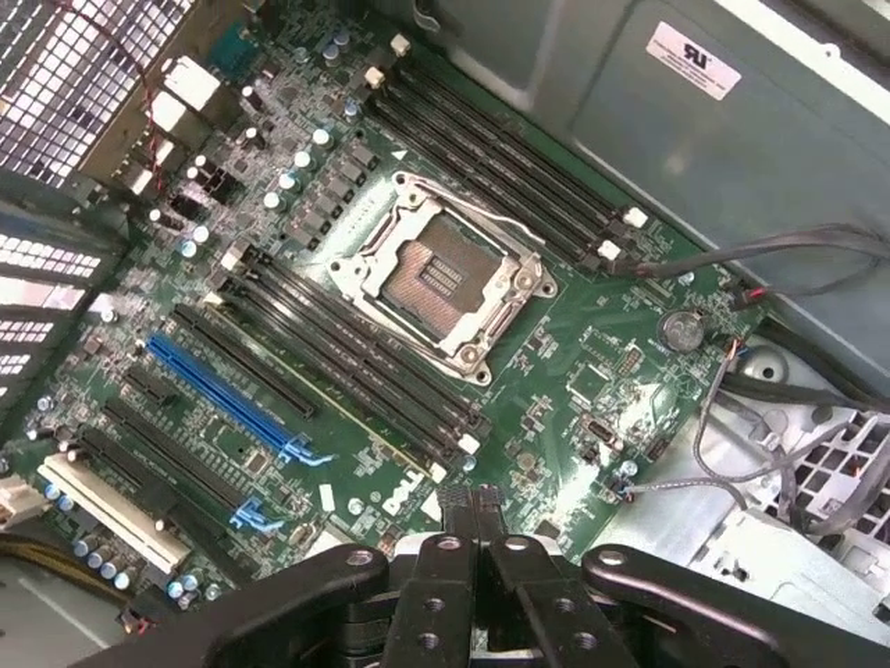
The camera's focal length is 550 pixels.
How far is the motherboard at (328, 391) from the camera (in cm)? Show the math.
Real span ≈ 30.4 cm
Endpoints: (179, 604), (521, 118)
Span in pixels = √((521 − 179)² + (604 − 118)²) = 594 px
Depth = focal length × real span / span in pixels = 550 × 30.4 / 594 = 28.1 cm
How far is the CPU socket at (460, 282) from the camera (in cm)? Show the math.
Real span ≈ 8.3 cm
Endpoints: (380, 222), (510, 319)
Span in pixels = √((510 − 380)² + (319 − 222)²) = 162 px
Depth = focal length × real span / span in pixels = 550 × 8.3 / 162 = 28.2 cm
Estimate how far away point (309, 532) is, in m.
0.283
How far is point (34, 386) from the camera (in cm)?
29.1
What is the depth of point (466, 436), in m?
0.264
